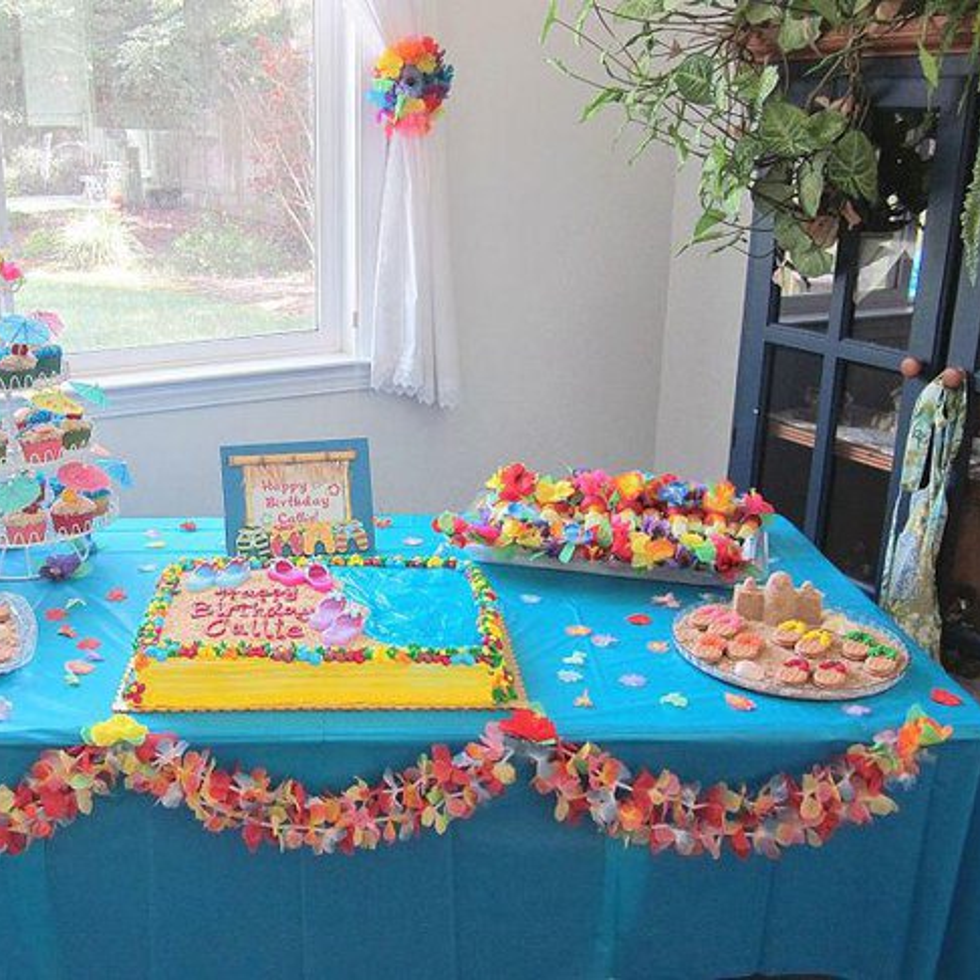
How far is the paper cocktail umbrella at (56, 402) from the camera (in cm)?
181.6
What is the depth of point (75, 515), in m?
1.858
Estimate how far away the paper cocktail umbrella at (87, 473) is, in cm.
188.1
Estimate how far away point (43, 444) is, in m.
1.815
